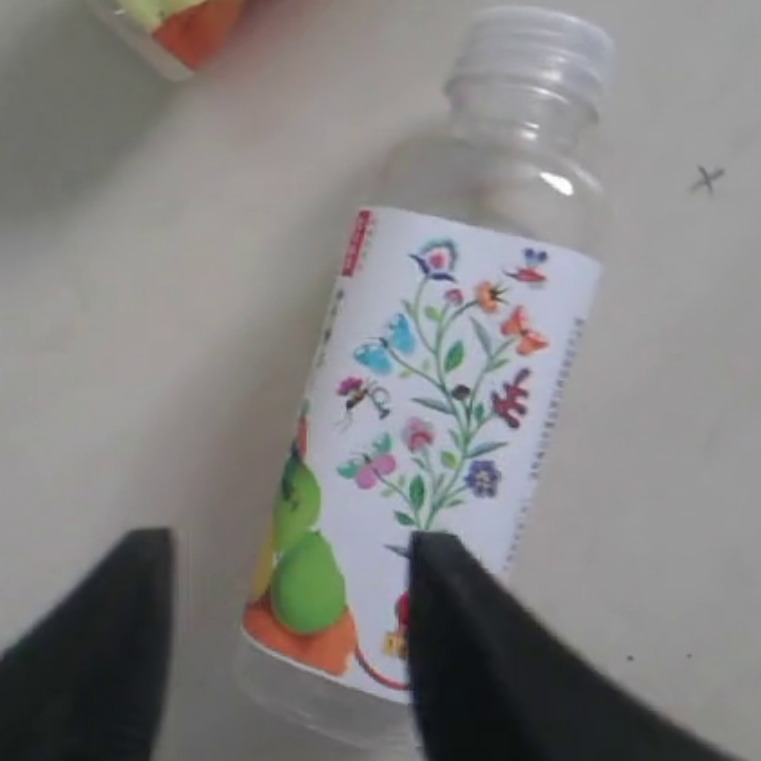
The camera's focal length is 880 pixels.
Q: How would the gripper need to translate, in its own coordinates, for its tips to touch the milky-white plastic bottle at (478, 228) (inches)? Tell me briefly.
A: Looks like 1.7 inches right, 1.1 inches up and 4.0 inches forward.
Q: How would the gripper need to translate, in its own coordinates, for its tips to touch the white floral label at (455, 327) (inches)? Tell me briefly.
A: Looks like 1.4 inches right, 0.3 inches up and 3.7 inches forward.
